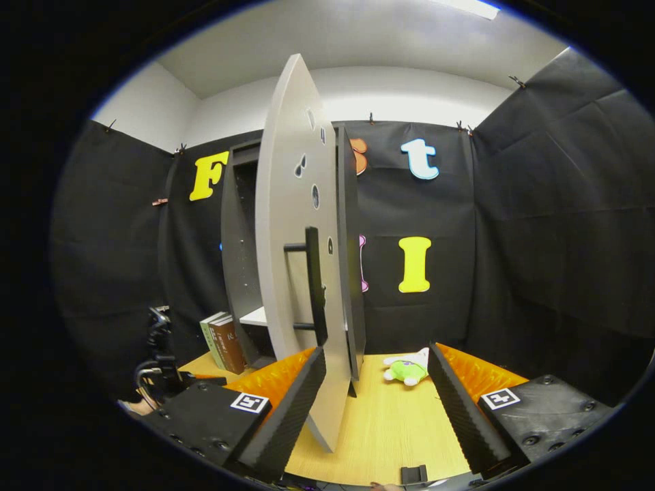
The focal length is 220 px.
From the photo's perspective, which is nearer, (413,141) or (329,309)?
(329,309)

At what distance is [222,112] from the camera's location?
1181mm

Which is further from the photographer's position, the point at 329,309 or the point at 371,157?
the point at 371,157

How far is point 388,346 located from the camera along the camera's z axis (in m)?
1.002

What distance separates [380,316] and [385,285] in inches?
7.15

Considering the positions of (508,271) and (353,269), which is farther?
(508,271)

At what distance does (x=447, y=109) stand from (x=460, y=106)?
131mm

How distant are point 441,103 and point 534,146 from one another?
83.4cm

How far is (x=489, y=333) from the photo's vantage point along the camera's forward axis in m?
0.758

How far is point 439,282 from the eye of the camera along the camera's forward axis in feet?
3.138

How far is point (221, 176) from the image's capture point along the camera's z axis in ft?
3.294

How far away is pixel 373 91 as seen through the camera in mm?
1061

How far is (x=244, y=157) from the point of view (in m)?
0.610

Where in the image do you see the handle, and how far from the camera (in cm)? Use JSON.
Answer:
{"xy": [312, 280], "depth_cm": 19.6}

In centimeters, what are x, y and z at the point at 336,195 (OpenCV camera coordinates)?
(1.8, -14.0, 52.6)

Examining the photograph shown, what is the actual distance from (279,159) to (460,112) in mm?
1432

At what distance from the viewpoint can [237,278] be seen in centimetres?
64.8

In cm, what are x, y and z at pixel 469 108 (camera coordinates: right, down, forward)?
(85.8, -106.2, 94.4)
